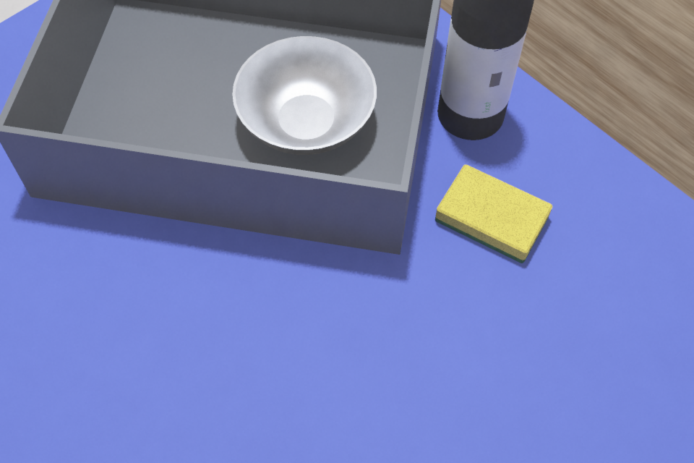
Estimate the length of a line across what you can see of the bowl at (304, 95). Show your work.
Real size ≈ 15.5 cm
Edge pixels: (233, 95), (376, 95)
Size in pixels = 376 − 233 = 143 px
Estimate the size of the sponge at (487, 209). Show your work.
Real size ≈ 10.4 cm
Edge pixels: (447, 190), (538, 235)
Size in pixels = √((538 − 447)² + (235 − 190)²) = 102 px
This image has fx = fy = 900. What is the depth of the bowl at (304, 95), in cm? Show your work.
Distance = focal length × real size / size in pixels = 900 × 15.5 / 143 = 97.6 cm
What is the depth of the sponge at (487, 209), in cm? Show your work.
Distance = focal length × real size / size in pixels = 900 × 10.4 / 102 = 91.8 cm
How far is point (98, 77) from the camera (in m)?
1.047
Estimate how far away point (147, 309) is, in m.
0.902
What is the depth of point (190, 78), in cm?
104.7
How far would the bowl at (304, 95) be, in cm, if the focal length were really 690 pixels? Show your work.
Distance = focal length × real size / size in pixels = 690 × 15.5 / 143 = 74.8 cm
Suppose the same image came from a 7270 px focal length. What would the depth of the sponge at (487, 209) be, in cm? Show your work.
Distance = focal length × real size / size in pixels = 7270 × 10.4 / 102 = 741.3 cm
